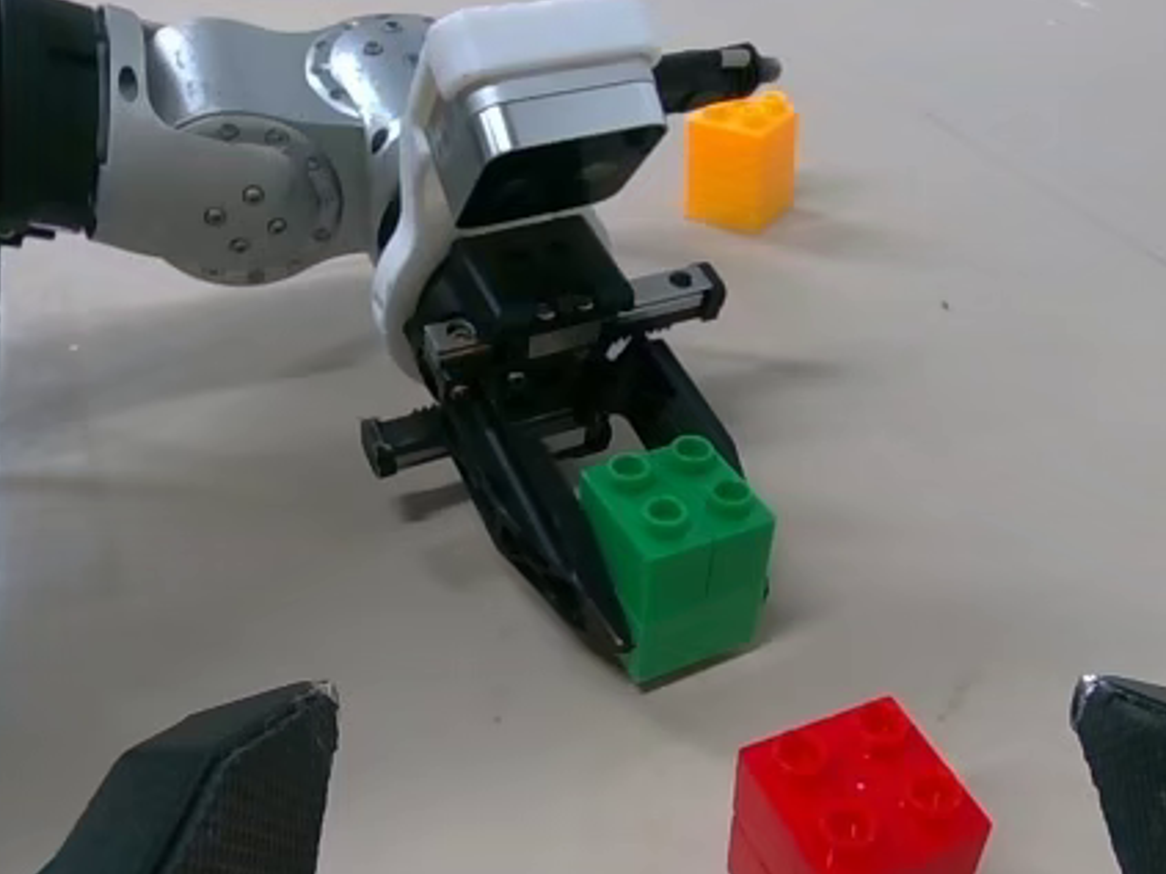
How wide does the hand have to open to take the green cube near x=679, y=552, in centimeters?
3.5 cm.

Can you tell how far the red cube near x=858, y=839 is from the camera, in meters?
0.169 m.

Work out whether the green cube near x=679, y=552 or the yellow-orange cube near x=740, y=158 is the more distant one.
The yellow-orange cube.

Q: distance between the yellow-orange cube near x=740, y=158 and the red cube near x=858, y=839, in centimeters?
27.0 cm.

